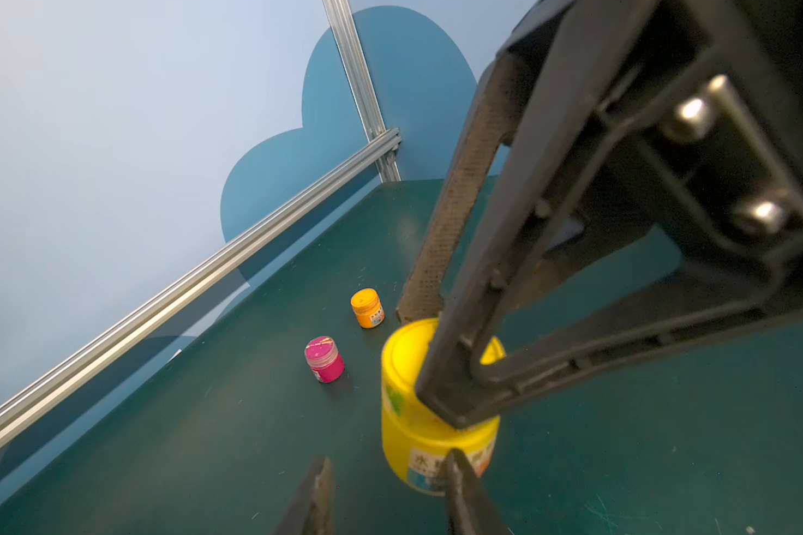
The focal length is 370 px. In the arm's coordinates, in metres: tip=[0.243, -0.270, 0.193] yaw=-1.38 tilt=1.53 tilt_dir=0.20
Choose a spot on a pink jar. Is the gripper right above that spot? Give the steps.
Pink jar: pixel (323, 360)
Spot straight below the gripper: below the image
Offset right in the image ≈ -0.110 m
Offset up in the image ≈ 0.212 m
Image right, in the arm's axes = (cos(yaw), sin(yaw)) = (cos(-1.38), sin(-1.38)) = (0.190, -0.982)
Image up, in the arm's axes = (-sin(yaw), cos(yaw)) = (0.982, 0.190)
Move = offset right · image right + offset up · image up = -0.110 · (0.190, -0.982) + 0.212 · (0.982, 0.190) = (0.187, 0.148) m
Target = tip + move = (0.243, -0.270) + (0.187, 0.148) = (0.430, -0.122) m
Distance to move = √(0.187² + 0.148²) = 0.238 m
Lined up (within 0.02 m)? 0.238 ≥ 0.02, so no
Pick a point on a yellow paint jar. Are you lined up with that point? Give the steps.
Yellow paint jar: pixel (406, 433)
Spot straight below the gripper: below the image
Offset right in the image ≈ 0.005 m
Offset up in the image ≈ 0.009 m
Image right, in the arm's axes = (cos(yaw), sin(yaw)) = (cos(-1.38), sin(-1.38)) = (0.190, -0.982)
Image up, in the arm's axes = (-sin(yaw), cos(yaw)) = (0.982, 0.190)
Move = offset right · image right + offset up · image up = 0.005 · (0.190, -0.982) + 0.009 · (0.982, 0.190) = (0.010, -0.003) m
Target = tip + move = (0.243, -0.270) + (0.010, -0.003) = (0.253, -0.273) m
Distance to move = √(0.010² + (-0.003)²) = 0.010 m
Lined up (within 0.02 m)? 0.010 < 0.02, so yes
